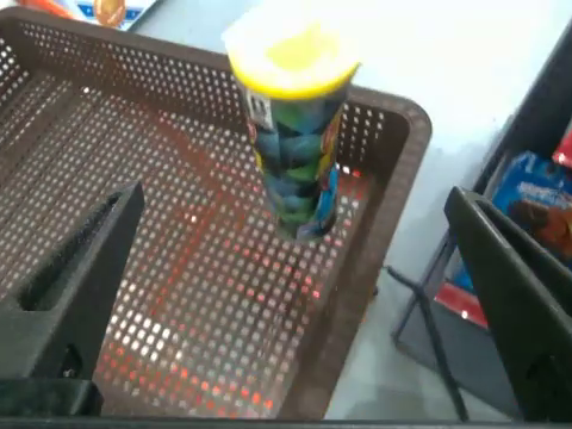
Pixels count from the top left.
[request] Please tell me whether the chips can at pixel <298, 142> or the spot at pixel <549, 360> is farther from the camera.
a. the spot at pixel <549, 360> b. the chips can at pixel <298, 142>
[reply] b.
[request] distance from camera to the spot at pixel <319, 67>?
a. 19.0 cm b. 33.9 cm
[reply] a.
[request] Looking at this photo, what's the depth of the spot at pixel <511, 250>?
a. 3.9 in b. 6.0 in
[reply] a.
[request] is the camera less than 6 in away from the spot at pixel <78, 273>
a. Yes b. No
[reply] a.
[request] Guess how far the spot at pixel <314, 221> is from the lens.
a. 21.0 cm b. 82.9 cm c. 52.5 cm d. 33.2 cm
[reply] d.
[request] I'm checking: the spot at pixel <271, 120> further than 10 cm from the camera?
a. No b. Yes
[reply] b.
